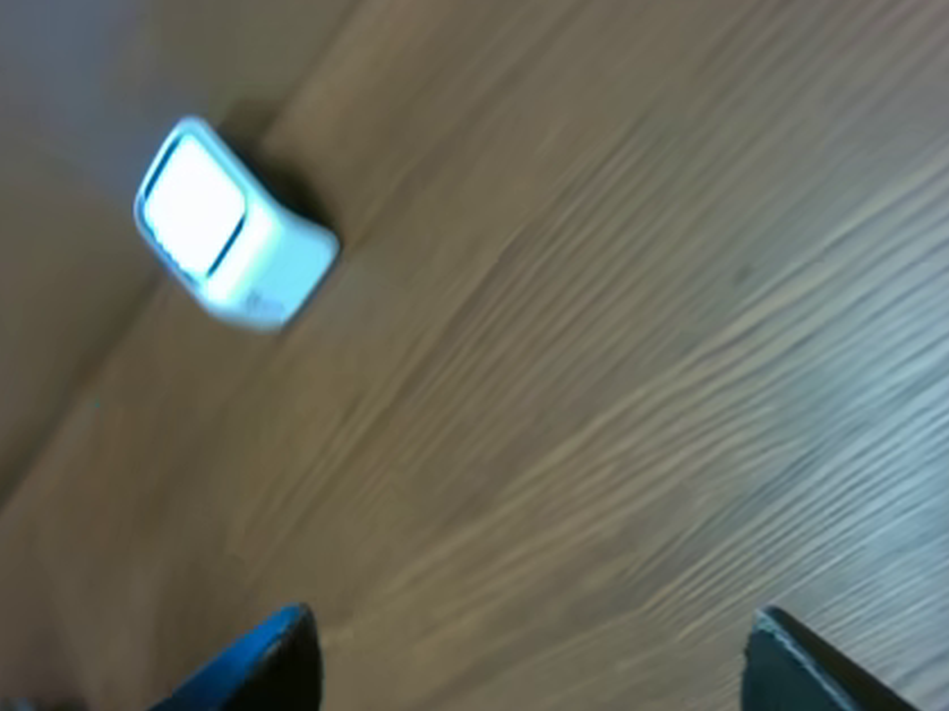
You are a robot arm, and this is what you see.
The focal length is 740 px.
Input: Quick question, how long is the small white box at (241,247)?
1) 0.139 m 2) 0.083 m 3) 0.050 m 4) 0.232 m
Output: 1
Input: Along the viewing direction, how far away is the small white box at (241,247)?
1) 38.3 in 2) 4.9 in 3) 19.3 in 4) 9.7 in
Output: 3
